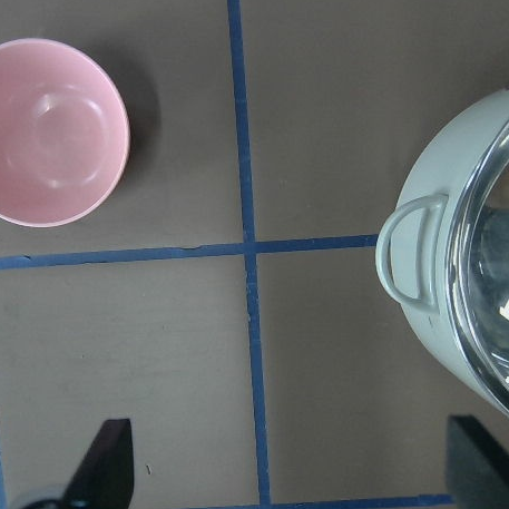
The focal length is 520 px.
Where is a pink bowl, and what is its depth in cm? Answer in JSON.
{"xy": [38, 123], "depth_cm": 41.9}
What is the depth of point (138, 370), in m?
0.449
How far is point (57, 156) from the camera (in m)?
0.422
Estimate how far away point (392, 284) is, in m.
0.315
